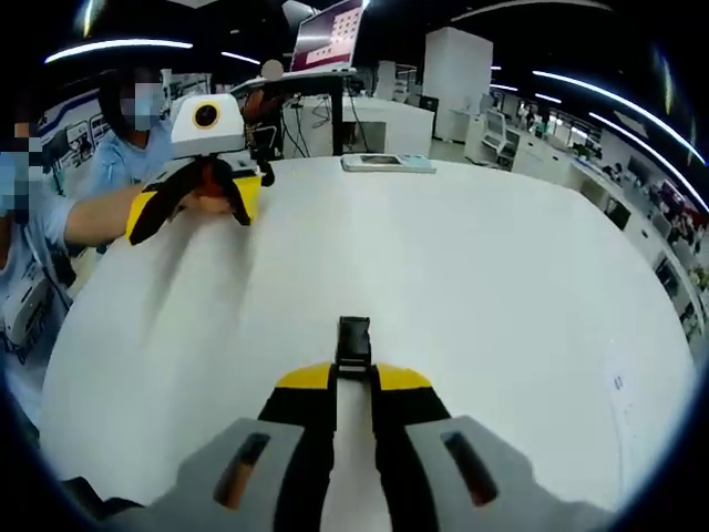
farther one between the spot at pixel (438, 326) and the white table @ (465, 278)	The white table @ (465, 278)
the spot at pixel (499, 152) camera range	229 cm
farther target (the spot at pixel (158, 285), the spot at pixel (342, 375))	The spot at pixel (158, 285)
depth reading for the spot at pixel (520, 316)	15 cm
the spot at pixel (342, 375)–the white table @ (465, 278) distance	13 cm
the spot at pixel (283, 190)/the spot at pixel (545, 251) closer to camera	The spot at pixel (545, 251)
